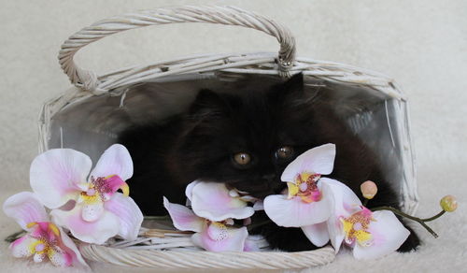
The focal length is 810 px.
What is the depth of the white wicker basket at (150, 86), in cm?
65.9
